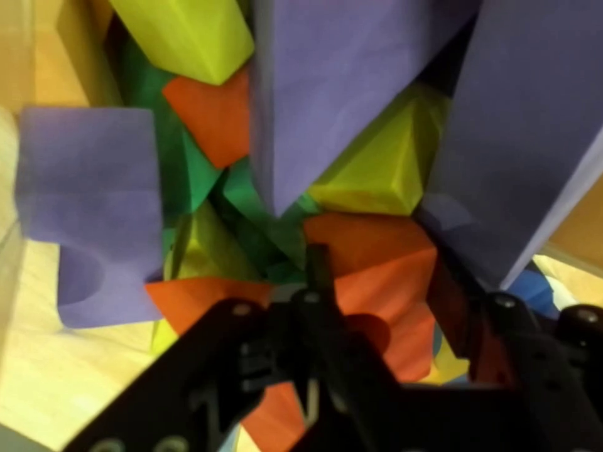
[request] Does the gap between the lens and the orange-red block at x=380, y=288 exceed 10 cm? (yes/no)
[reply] yes
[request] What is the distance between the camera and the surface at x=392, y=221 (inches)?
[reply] 7
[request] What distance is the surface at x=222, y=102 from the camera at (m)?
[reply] 0.16
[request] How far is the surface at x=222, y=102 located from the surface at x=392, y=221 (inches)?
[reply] 3
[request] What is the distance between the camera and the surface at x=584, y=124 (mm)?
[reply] 103
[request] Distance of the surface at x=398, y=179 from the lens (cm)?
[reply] 15
